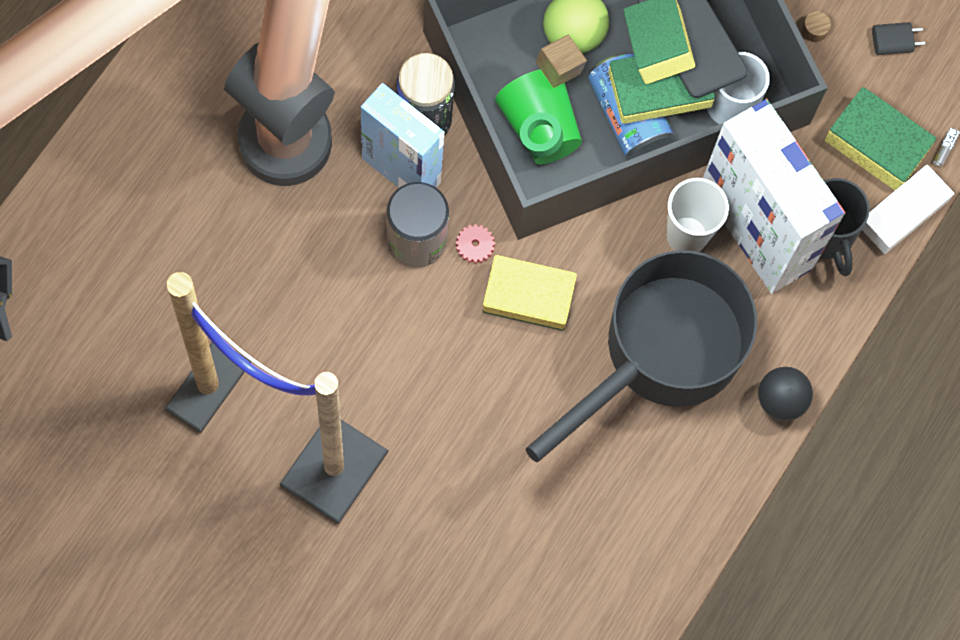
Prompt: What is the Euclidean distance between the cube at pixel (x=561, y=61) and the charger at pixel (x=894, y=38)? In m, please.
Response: 0.45 m.

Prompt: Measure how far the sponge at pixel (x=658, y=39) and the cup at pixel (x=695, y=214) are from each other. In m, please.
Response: 0.22 m.

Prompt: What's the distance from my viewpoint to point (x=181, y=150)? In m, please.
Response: 2.85 m.

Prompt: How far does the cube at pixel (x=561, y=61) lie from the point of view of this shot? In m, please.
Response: 2.76 m.

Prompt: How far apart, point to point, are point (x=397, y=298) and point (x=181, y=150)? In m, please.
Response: 0.33 m.

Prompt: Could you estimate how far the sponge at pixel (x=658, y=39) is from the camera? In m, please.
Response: 2.76 m.

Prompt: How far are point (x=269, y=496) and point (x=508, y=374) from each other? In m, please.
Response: 0.32 m.

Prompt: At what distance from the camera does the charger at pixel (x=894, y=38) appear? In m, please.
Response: 2.91 m.

